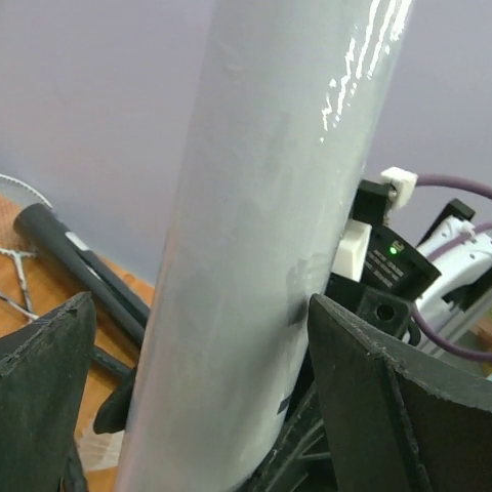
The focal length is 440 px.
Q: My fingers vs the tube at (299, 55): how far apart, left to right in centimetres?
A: right 2.7
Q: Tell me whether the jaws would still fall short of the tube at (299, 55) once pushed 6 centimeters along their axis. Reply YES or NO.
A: NO
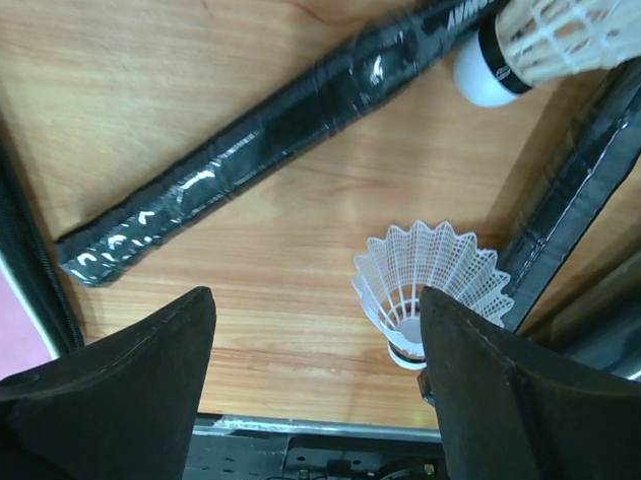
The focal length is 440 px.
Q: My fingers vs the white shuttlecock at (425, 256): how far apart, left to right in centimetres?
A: right 5.5
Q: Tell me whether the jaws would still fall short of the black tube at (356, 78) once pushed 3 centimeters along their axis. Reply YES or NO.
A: YES
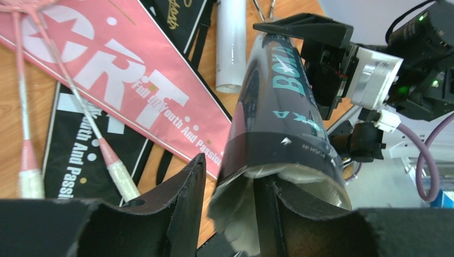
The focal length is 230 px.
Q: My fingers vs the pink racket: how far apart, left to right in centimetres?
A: left 18.6
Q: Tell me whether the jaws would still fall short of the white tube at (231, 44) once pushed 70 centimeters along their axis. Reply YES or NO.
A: NO
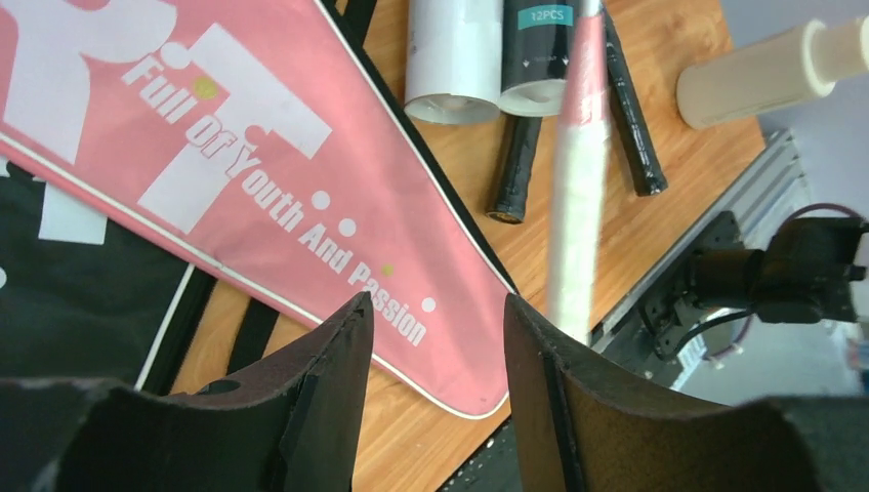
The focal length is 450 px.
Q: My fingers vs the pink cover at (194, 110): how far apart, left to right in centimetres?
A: left 13.1
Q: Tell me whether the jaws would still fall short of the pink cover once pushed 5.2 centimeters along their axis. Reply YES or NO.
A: YES
